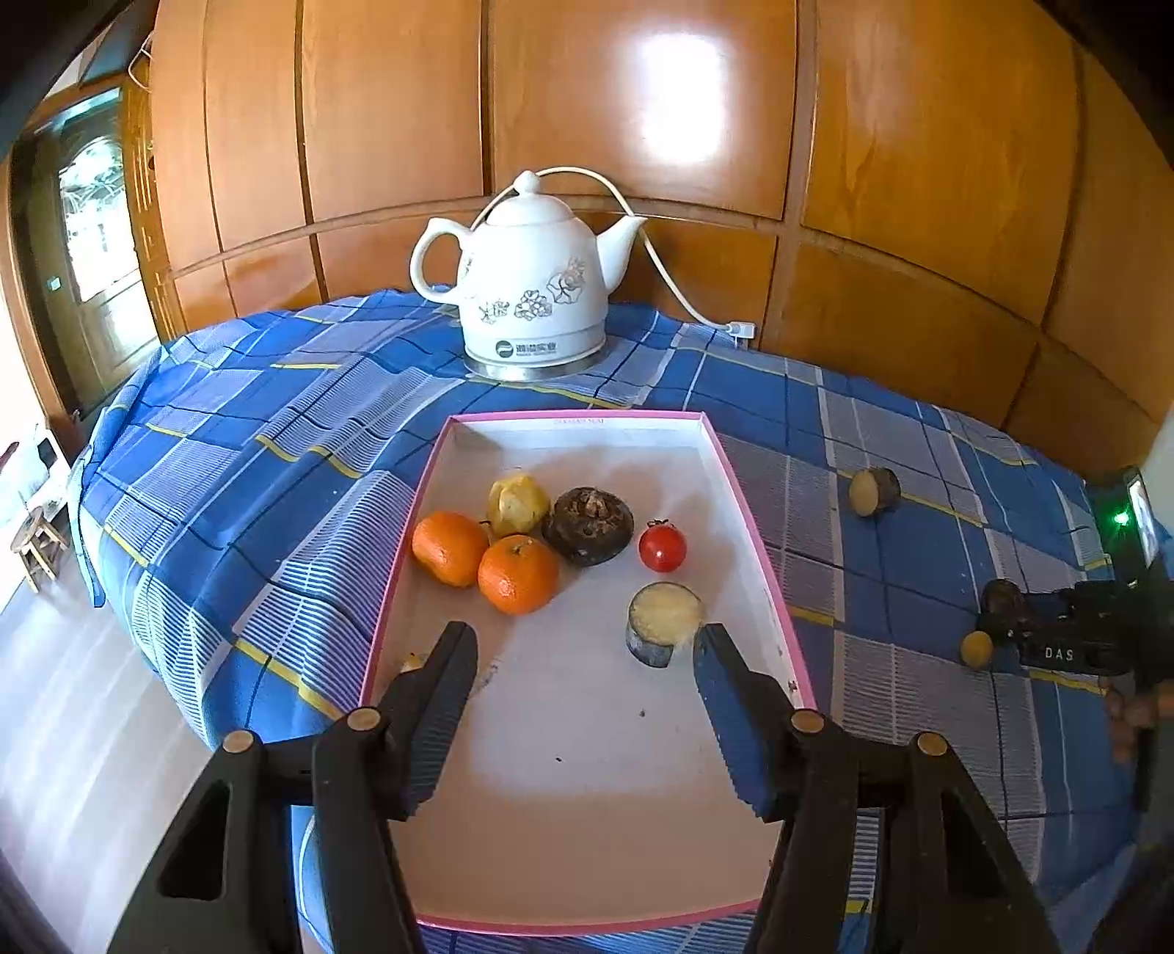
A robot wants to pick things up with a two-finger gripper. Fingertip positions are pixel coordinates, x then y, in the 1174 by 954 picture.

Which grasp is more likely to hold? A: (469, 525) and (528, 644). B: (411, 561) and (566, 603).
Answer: A

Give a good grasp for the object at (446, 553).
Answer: [[478, 631], [560, 556]]

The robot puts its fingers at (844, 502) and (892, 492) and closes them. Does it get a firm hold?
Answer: Yes

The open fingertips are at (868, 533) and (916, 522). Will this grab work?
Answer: No

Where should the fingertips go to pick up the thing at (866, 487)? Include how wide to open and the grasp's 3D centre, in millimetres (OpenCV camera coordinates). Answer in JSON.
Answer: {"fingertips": [[839, 478], [904, 521]], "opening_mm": 64, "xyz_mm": [221, -9, 295]}

